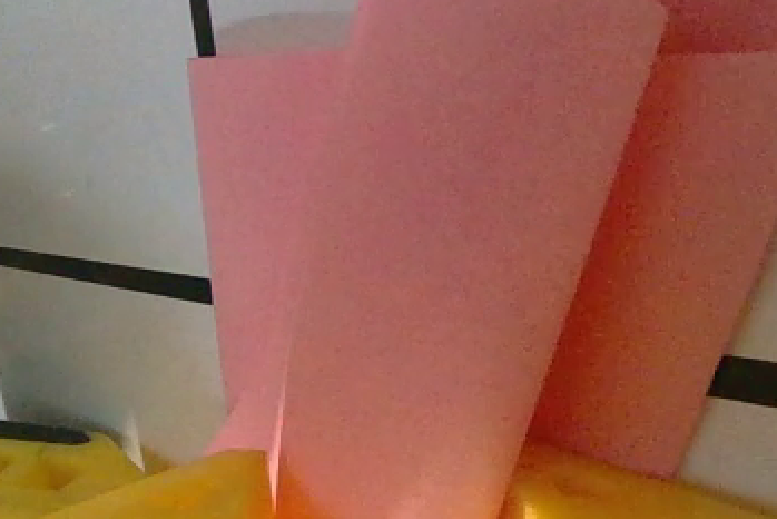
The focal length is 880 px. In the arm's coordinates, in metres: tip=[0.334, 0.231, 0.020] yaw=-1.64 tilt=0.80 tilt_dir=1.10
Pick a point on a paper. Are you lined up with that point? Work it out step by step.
Paper: at (504, 183)
Where the gripper would land, going straight down: (377, 492)
Offset right in the picture ≈ 0.014 m
Offset up in the picture ≈ 0.035 m
Picture right, in the arm's axes = (cos(yaw), sin(yaw)) = (cos(-1.64), sin(-1.64)) = (-0.069, -0.998)
Picture up, in the arm's axes = (-sin(yaw), cos(yaw)) = (0.998, -0.069)
Move = offset right · picture right + offset up · picture up = 0.014 · (-0.069, -0.998) + 0.035 · (0.998, -0.069) = (0.034, -0.016) m
Target = tip + move = (0.334, 0.231) + (0.034, -0.016) = (0.368, 0.215) m
Length of the move = √(0.034² + (-0.016)²) = 0.038 m
Lined up (within 0.02 m)? 0.038 ≥ 0.02, so no
